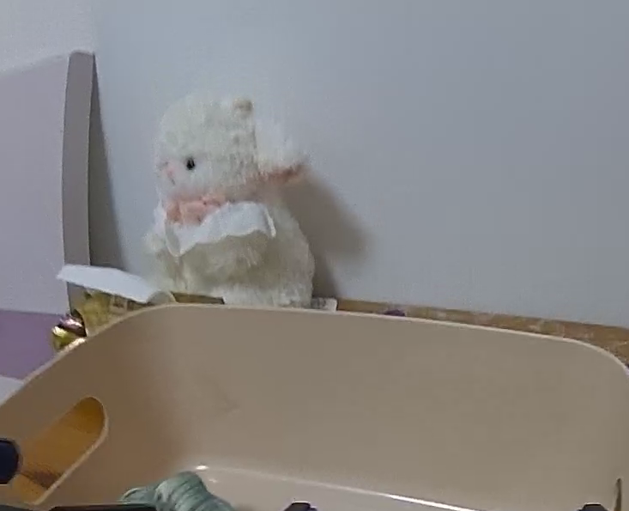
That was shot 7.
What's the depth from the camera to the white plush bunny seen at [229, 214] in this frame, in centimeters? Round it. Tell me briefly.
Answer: It's about 56 cm away.
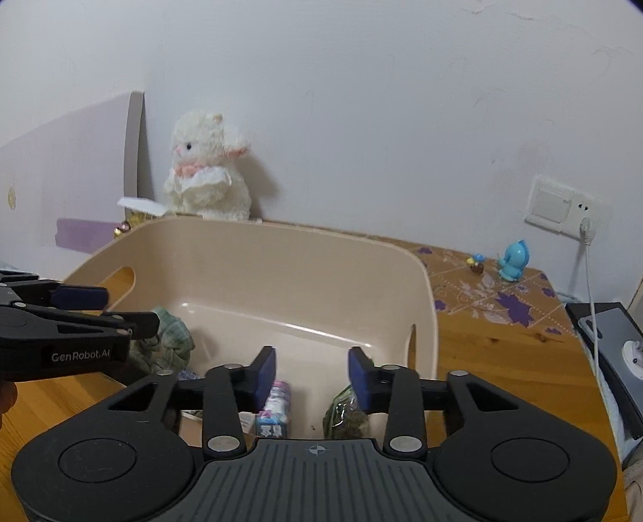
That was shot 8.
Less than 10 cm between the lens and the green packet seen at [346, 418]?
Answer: no
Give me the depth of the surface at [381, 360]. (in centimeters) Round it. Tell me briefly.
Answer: 30 cm or so.
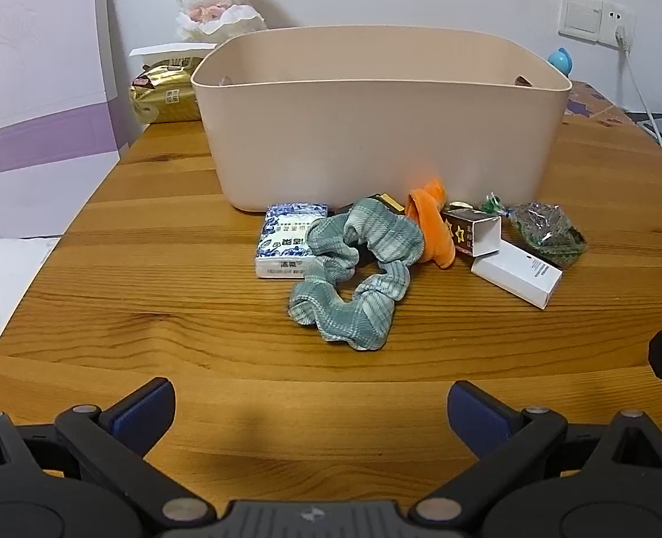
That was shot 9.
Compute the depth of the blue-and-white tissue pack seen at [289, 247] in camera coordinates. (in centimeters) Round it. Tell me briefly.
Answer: Estimated at 30 cm.
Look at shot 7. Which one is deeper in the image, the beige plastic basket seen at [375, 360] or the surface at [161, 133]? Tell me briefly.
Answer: The surface at [161, 133], by depth.
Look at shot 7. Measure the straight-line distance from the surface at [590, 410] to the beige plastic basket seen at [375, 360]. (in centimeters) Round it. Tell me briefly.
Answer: Around 12 cm.
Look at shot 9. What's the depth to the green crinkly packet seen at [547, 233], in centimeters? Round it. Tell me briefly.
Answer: Maybe 29 cm.
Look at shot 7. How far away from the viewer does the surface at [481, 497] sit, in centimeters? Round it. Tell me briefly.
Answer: It's roughly 35 cm from the lens.
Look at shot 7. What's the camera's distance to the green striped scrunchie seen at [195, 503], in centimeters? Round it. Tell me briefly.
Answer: The depth is 33 cm.
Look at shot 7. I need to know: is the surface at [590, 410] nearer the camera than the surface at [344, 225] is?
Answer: yes
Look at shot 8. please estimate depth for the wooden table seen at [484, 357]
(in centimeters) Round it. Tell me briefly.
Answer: About 32 cm.
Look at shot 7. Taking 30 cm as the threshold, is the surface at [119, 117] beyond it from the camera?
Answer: yes
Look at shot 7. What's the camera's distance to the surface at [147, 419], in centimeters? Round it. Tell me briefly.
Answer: The surface at [147, 419] sits about 40 cm away.
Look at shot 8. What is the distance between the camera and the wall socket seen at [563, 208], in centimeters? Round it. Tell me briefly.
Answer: Roughly 44 cm from the viewpoint.
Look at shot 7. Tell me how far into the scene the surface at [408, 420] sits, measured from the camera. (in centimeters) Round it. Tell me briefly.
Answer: The camera is 35 cm from the surface at [408, 420].
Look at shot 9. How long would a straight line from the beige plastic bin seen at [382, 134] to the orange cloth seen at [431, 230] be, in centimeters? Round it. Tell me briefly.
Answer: About 8 cm, straight-line.
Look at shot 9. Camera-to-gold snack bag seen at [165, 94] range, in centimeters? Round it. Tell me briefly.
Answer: I'd say 51 cm.
